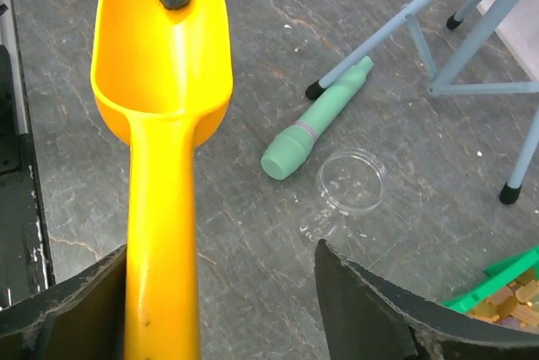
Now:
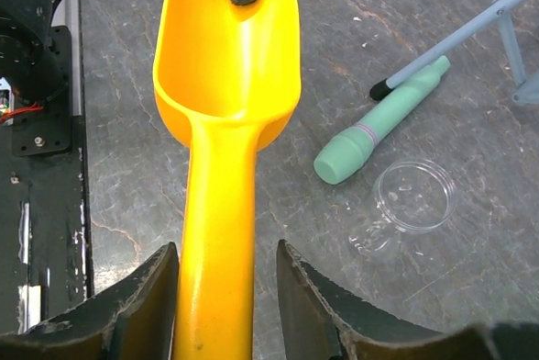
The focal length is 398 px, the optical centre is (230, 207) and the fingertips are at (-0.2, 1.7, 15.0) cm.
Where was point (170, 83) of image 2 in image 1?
[108, 85]
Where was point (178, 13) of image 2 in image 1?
[112, 19]
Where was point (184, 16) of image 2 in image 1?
[118, 22]
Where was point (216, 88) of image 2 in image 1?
[153, 87]
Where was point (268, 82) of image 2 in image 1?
[202, 78]
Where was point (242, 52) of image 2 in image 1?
[176, 53]
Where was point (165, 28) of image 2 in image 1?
[100, 34]
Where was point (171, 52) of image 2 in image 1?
[108, 57]
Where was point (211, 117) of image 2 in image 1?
[148, 114]
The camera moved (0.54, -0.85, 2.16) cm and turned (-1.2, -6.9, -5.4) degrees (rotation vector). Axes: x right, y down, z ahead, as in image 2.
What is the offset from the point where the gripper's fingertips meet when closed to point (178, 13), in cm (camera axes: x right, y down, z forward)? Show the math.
Same point in image 1: (112, 19)
Lens distortion: small
Corrected for the turn = (112, 19) rotated by (1.2, 6.9, 5.4) degrees = (180, 6)
Disparity in y = 6 - 13 = -7 px, too small to triangulate
Depth by eye ≈ 17.7 cm
Right of the camera = (x - centre x) × depth / focal length = (178 - 230) × 17.7 / 398 = -2.3 cm
Down from the camera = (y - centre y) × depth / focal length = (13 - 207) × 17.7 / 398 = -8.6 cm
From the fingertips = (right, down, depth) - fingertips = (-2.3, -8.6, 17.7) - (-0.2, 1.7, 15.0) = (-2.1, -10.3, 2.7) cm
Would the fingertips close on that exact spot? no
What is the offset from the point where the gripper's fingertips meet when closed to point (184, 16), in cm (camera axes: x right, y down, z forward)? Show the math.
Same point in image 1: (118, 22)
Lens distortion: small
Corrected for the turn = (118, 22) rotated by (1.2, 6.9, 5.4) degrees = (185, 9)
Disparity in y = 9 - 16 = -7 px, too small to triangulate
Depth by eye ≈ 18.0 cm
Right of the camera = (x - centre x) × depth / focal length = (184 - 230) × 18.0 / 398 = -2.1 cm
Down from the camera = (y - centre y) × depth / focal length = (16 - 207) × 18.0 / 398 = -8.6 cm
From the fingertips = (right, down, depth) - fingertips = (-2.1, -8.6, 18.0) - (-0.2, 1.7, 15.0) = (-1.9, -10.3, 3.0) cm
Would the fingertips close on that exact spot? no
